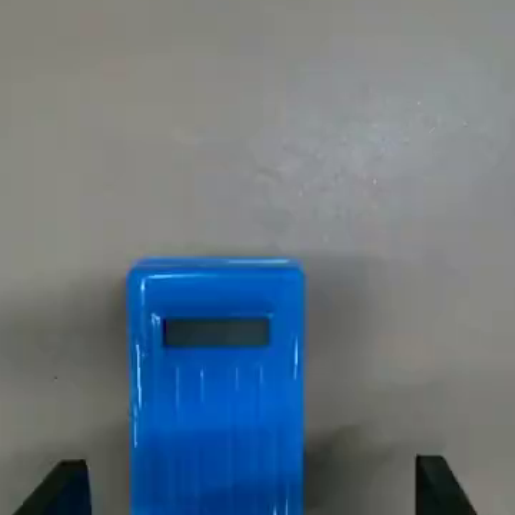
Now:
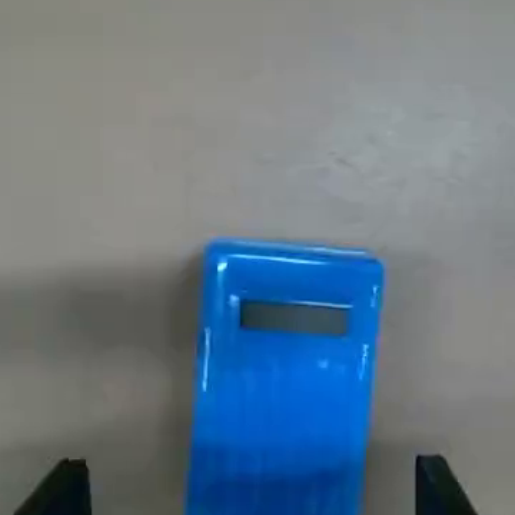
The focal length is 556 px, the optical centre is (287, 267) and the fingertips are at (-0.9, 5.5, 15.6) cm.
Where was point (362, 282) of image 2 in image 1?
[282, 290]
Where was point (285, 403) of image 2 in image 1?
[216, 416]
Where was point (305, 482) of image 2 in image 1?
[243, 492]
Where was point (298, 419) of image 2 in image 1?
[231, 431]
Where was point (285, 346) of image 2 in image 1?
[211, 360]
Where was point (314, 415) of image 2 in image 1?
[246, 425]
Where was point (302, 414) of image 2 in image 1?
[234, 425]
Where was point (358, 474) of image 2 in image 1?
[296, 480]
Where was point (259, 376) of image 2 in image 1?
[188, 392]
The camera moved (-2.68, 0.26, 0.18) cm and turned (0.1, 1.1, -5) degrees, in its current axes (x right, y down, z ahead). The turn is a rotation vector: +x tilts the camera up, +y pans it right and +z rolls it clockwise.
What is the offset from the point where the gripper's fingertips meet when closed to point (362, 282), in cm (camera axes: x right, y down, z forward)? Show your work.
Same point in image 1: (282, 290)
Lens distortion: small
With the camera's turn undone = (282, 290) rotated by (-0.1, -1.1, 5) degrees = (269, 290)
Disparity in x = 269 − 362 = -93 px
Pixels from centre = 269 − 287 = -18 px
Depth = (focal length × move right − pixels from centre × move ahead) / disparity = (556 × (-2.68) − (-18) × 0.18) / (-93) = (-1490.08 − (-3.24)) / (-93) = -1486.84 / (-93) = 16.0 cm
Right of the camera = (x − centre x) × depth / focal length = (362 − 287) × 16.0 / 556 = 2.2 cm
Down from the camera = (y − centre y) × depth / focal length = (282 − 267) × 16.0 / 556 = 0.4 cm
Offset = (right, down, depth) − fingertips = (2.2, 0.4, 16.0) − (-0.9, 5.5, 15.6) = (3.1, -5.1, 0.4) cm
Between the fingers? no
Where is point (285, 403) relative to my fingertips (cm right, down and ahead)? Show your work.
Same point in image 1: (216, 416)
Lens distortion: small
With the camera's turn undone = (216, 416) rotated by (-0.1, -1.1, 5) degrees = (192, 410)
Disparity in x = 192 − 285 = -93 px
Pixels from centre = 192 − 287 = -95 px
Depth = (focal length × move right − pixels from centre × move ahead) / disparity = (556 × (-2.68) − (-95) × 0.18) / (-93) = (-1490.08 − (-17.1)) / (-93) = -1472.98 / (-93) = 15.8 cm
Right of the camera = (x − centre x) × depth / focal length = (285 − 287) × 15.8 / 556 = -0.1 cm
Down from the camera = (y − centre y) × depth / focal length = (403 − 267) × 15.8 / 556 = 3.9 cm
Offset = (right, down, depth) − fingertips = (-0.1, 3.9, 15.8) − (-0.9, 5.5, 15.6) = (0.8, -1.6, 0.2) cm
Between the fingers? maybe
